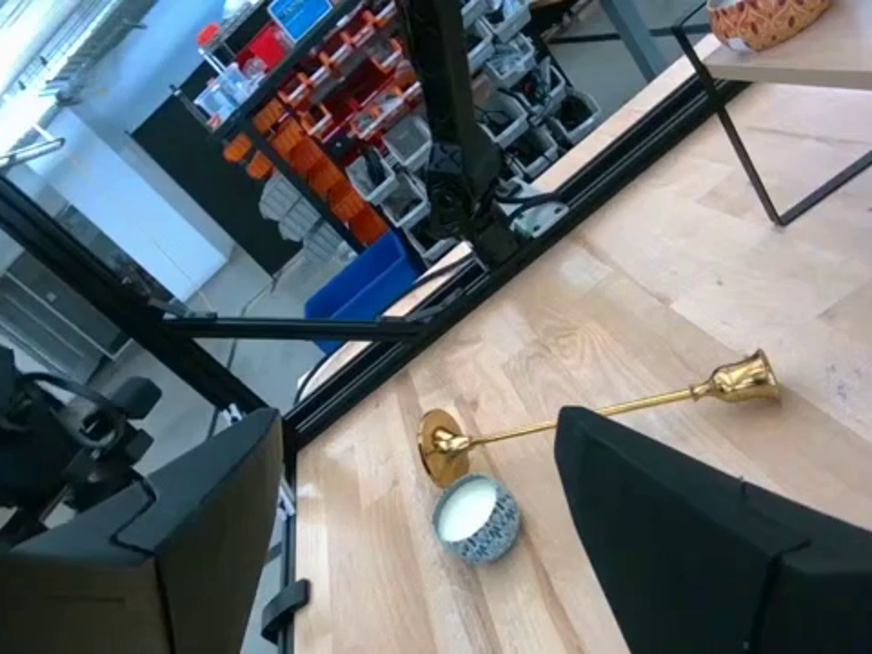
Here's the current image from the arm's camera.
Compute the displacement from the fingertips to the pale round candle in the end-effector frame. [cm] Digits only. Positive means right and down and forward. (+6.7, +21.1, +25.5)
Operator check: the gold candle stick holder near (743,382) left or right of TCP? right
Ignoring left-right and up-down, how far ahead of the fingers along the gripper's axis is the gold candle stick holder, in cm? Digits only. 22.1
